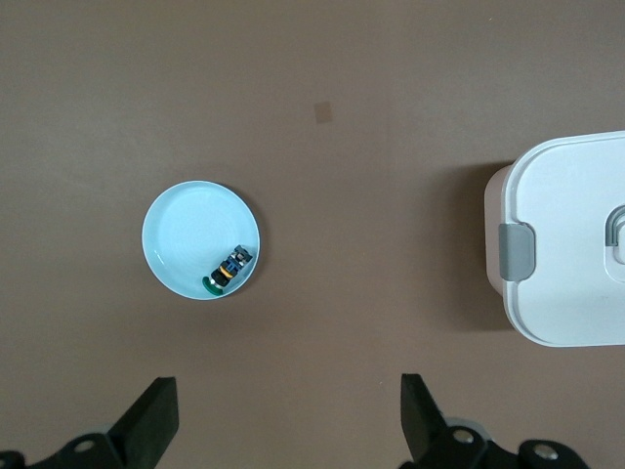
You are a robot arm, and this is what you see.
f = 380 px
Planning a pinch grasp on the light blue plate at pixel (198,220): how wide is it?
approximately 185 mm

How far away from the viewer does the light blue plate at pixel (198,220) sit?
approximately 593 mm

